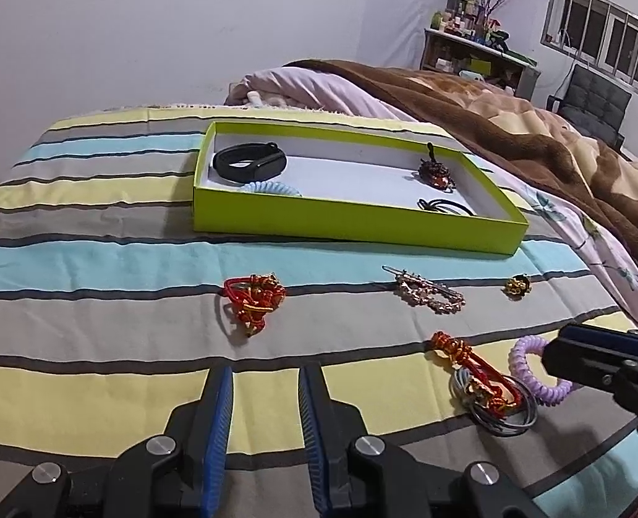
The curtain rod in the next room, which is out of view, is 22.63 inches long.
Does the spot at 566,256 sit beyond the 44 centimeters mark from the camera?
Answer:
No.
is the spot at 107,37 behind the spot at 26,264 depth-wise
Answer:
Yes.
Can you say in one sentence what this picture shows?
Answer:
It shows a robot gripper over a striped cloth with small accessories lying on it and a shallow box nearby.
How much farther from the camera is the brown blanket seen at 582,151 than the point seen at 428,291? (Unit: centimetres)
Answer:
Relative to the point seen at 428,291, the brown blanket seen at 582,151 is further back by 50.2 centimeters.
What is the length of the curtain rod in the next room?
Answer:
22.63 inches
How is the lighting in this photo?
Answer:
The room is evenly lit, with soft shadows on the cloth.
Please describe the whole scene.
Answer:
Black gripper fingers with blue inner pads reach in over a surface covered by a striped cloth, where hair ties and small ornaments lie around a green-edged box. Behind it are rumpled bedding, a brown blanket and a plain pale wall. A cluttered shelf, a dark chair and a window are in the far corner.
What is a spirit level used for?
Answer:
It is used to check whether a surface is level or upright.
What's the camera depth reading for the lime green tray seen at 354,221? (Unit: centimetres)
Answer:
Along the camera's viewing axis, the lime green tray seen at 354,221 is 27.1 centimeters out.
